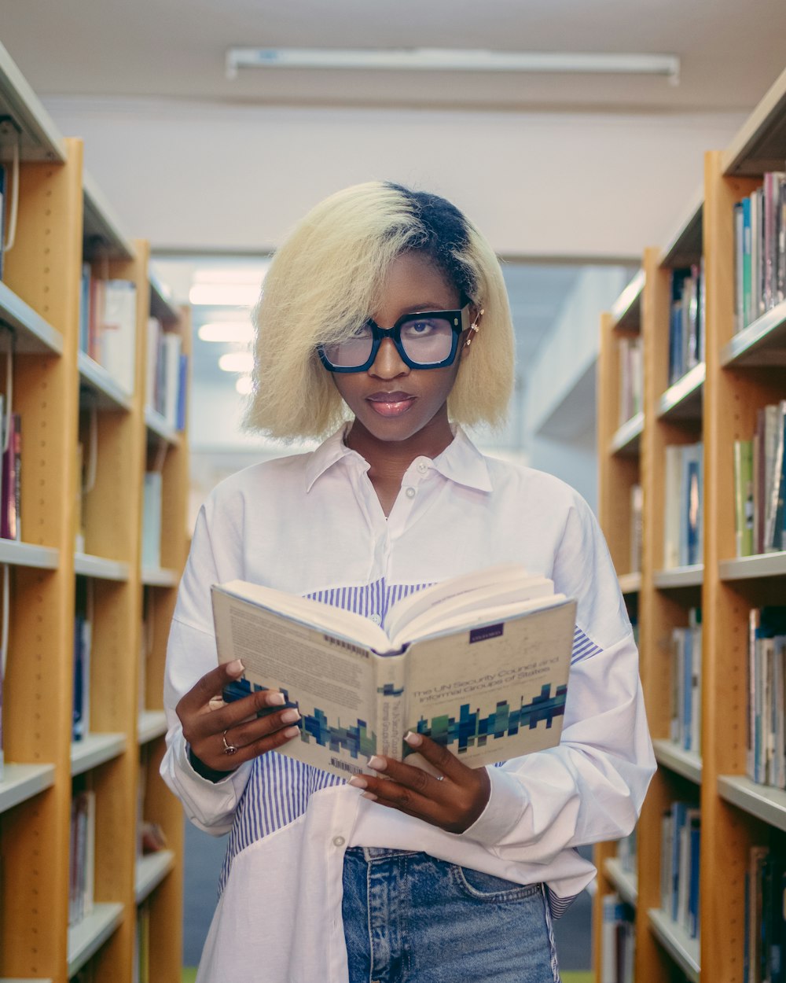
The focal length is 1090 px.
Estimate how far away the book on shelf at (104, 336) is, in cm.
296.3
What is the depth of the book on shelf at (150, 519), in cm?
356.2
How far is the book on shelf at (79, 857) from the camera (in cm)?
272.1
